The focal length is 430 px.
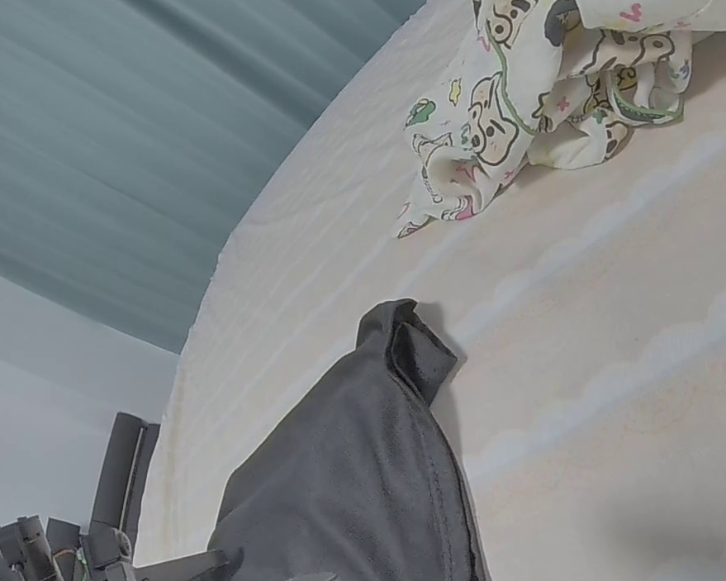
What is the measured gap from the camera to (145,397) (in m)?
2.435

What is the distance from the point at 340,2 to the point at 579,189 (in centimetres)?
147.0

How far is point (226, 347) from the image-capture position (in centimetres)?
78.8

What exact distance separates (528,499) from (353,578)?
112 millimetres

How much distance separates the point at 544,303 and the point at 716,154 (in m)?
0.106

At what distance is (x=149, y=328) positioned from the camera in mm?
2567

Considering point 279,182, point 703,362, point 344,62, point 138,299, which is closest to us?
point 703,362

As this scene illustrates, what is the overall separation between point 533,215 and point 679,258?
99 millimetres

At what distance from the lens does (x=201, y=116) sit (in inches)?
66.21

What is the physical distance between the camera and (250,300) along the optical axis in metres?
0.770

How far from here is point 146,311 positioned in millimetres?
2475

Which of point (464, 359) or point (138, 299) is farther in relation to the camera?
point (138, 299)

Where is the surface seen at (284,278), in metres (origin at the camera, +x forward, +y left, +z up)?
(0.630, 0.110, 0.018)

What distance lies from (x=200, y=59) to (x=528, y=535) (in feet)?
5.854

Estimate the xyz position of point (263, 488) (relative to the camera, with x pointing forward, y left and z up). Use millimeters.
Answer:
(319, 83, -146)

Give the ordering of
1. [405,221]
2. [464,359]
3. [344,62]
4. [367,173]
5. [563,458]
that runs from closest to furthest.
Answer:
[563,458]
[464,359]
[405,221]
[367,173]
[344,62]

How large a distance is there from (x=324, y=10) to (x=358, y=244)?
129.5 centimetres

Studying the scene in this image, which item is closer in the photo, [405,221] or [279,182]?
[405,221]

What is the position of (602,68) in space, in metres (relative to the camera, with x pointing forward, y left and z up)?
(0.171, -0.102, 0.109)

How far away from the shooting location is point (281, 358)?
1.595 ft

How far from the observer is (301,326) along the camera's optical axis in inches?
18.50

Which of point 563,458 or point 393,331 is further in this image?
point 393,331

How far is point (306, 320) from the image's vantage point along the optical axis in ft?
1.531
